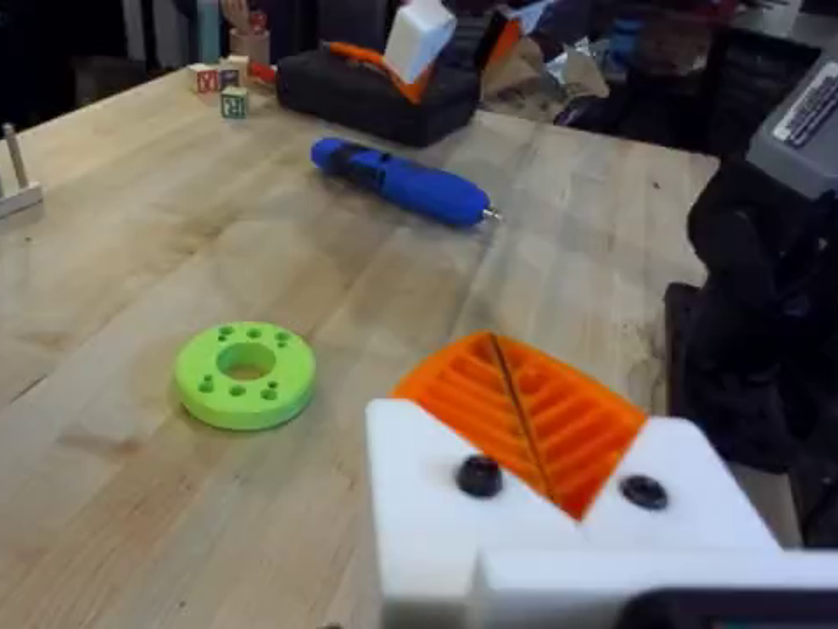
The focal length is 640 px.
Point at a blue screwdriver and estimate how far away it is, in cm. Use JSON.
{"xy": [439, 194], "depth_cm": 60.2}
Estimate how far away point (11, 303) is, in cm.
46.7
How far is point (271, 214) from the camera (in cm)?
61.6
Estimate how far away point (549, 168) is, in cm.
76.9
